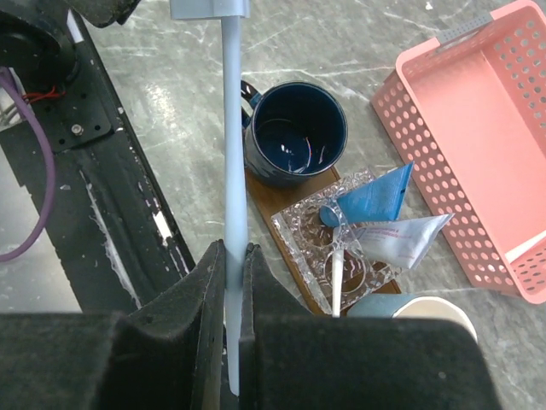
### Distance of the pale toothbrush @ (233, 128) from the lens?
12 cm

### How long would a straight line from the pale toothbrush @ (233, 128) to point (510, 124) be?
52 cm

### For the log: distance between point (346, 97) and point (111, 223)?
32 cm

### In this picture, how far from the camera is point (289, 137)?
41 cm

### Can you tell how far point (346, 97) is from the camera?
47 cm

